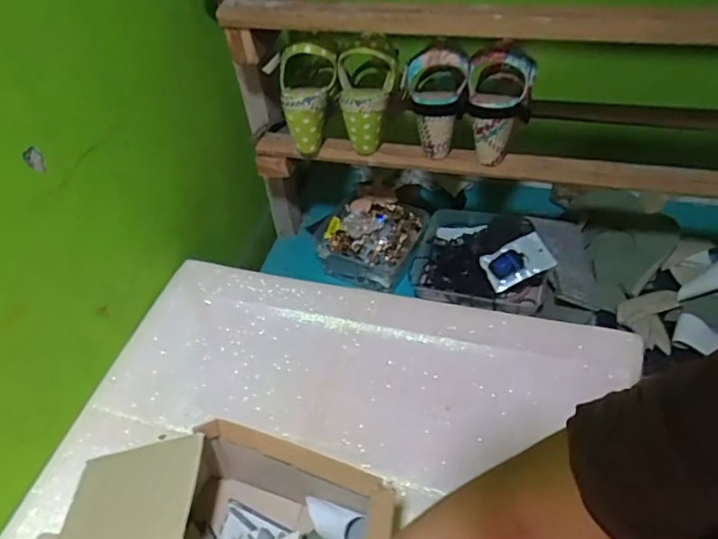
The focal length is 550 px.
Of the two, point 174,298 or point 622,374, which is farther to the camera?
point 174,298

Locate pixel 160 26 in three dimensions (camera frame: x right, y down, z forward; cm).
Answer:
(-27.0, -33.1, 75.2)

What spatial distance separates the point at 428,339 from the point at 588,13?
1.301 ft

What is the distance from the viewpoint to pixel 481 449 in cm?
58.8

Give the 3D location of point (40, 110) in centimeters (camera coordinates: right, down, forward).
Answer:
(-31.0, -15.4, 53.7)

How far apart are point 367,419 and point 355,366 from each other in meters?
0.07

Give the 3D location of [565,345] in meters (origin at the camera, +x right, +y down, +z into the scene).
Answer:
(0.243, 0.089, 0.649)

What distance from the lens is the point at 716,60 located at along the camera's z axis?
0.82 m

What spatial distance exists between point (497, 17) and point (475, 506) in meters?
0.49

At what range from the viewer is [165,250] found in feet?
2.55

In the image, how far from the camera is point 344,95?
70.0 centimetres

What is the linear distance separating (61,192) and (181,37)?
320 mm

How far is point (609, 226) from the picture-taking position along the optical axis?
34.87 inches

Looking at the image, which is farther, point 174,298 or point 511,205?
point 511,205

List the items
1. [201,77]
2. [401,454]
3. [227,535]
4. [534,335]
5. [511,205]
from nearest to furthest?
[227,535] < [401,454] < [534,335] < [201,77] < [511,205]

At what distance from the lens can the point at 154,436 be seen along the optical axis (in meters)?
0.62

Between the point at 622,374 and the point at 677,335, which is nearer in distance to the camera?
the point at 622,374

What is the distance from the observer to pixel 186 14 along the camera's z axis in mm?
753

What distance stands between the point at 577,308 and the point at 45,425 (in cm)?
71.2

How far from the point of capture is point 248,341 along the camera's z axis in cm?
70.2

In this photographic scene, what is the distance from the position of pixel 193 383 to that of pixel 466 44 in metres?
0.52

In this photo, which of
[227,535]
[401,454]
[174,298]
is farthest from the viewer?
[174,298]

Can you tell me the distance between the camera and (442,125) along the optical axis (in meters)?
0.69
